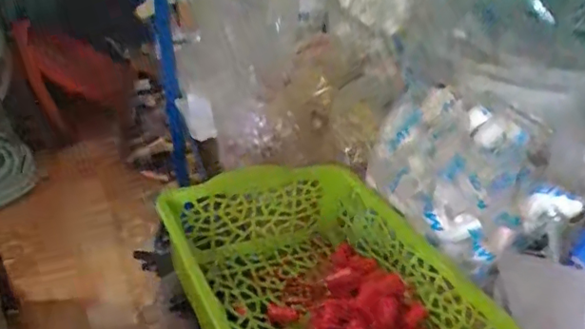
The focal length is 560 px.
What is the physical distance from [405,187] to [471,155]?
0.220 feet

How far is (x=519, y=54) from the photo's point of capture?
68.9 cm

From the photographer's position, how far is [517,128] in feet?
1.83

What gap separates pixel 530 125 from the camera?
55.5 cm

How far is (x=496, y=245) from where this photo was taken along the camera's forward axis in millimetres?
526

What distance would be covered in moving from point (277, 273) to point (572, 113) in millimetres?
322

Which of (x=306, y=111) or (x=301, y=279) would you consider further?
(x=306, y=111)

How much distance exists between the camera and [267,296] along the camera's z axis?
21.90 inches

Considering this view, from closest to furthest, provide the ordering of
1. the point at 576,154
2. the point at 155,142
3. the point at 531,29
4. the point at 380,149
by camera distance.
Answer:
the point at 576,154, the point at 380,149, the point at 531,29, the point at 155,142

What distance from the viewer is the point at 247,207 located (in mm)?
606

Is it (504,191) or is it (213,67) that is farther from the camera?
(213,67)

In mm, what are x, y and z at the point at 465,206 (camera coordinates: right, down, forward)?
(158, 39, 527)

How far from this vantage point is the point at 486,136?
581 millimetres

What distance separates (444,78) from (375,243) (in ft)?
0.65

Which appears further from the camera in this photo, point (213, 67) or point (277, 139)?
point (213, 67)

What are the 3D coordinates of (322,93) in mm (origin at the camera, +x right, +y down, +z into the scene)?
(37, -87, 707)

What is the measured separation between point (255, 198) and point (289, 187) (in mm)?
40

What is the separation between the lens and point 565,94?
55.1 cm

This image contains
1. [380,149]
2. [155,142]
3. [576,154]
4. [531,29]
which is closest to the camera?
[576,154]

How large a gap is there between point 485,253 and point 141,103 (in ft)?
5.65

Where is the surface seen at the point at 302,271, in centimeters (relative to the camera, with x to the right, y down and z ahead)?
(1.1, 11.5, 59.8)

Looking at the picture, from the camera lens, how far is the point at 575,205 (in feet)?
1.71

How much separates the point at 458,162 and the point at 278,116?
0.25m
